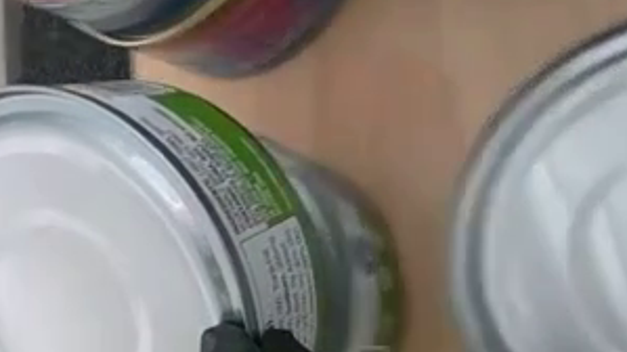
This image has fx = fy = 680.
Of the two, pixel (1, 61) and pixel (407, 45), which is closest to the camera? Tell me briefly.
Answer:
Between pixel (407, 45) and pixel (1, 61), the nearer to the camera turns out to be pixel (407, 45).
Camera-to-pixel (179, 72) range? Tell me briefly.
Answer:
From the viewpoint of this photo, pixel (179, 72) is 0.211 meters away.
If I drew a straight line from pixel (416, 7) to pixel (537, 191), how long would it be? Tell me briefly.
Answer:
The distance from pixel (416, 7) to pixel (537, 191) is 0.068 meters.
